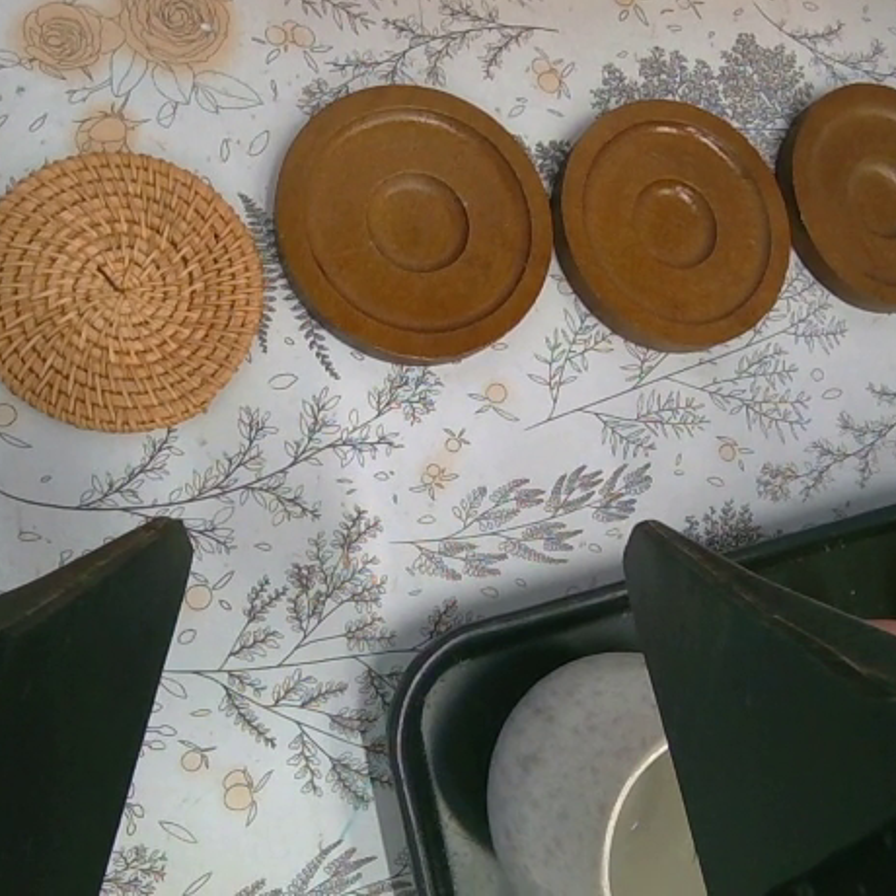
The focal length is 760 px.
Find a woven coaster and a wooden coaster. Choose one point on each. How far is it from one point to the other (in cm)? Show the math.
Woven coaster: pixel (113, 281), depth: about 26.0 cm
Wooden coaster: pixel (411, 213), depth: about 29.4 cm
Gap in the image plane: about 10.7 cm
Depth gap = 29.4 - 26.0 = 3.4 cm
Total distance = sqrt(gap in the image plane^2 + depth gap^2) = sqrt(10.7^2 + 3.4^2) = 11.2 cm
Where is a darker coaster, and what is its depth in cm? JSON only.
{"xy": [875, 176], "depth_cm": 35.6}
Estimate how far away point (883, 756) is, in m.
0.068
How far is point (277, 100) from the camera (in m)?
0.290
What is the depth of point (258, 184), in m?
0.284
